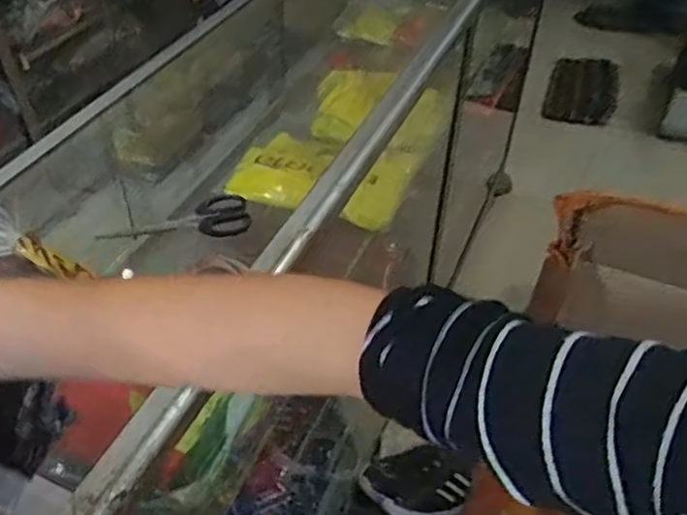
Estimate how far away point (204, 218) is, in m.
0.67
